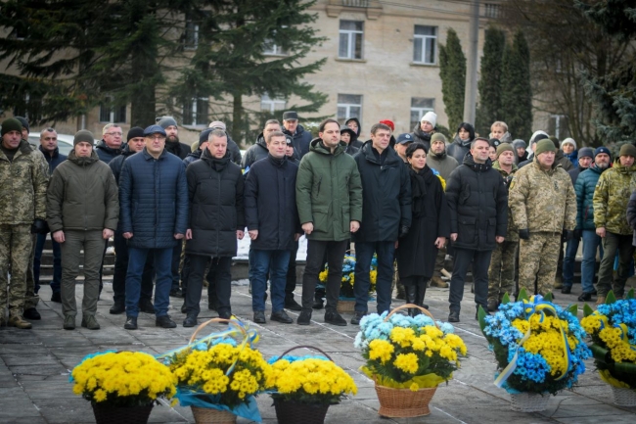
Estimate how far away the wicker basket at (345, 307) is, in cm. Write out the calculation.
Opposite edges: (337, 306), (354, 306)
Physical size ≈ 21.3 cm
Apparent size = 354 - 337 = 17 px
Focal length ≈ 1010 px
Distance from the camera = focal length · physical size / apparent size = 1010 · 21.3 / 17 = 1265.5 cm
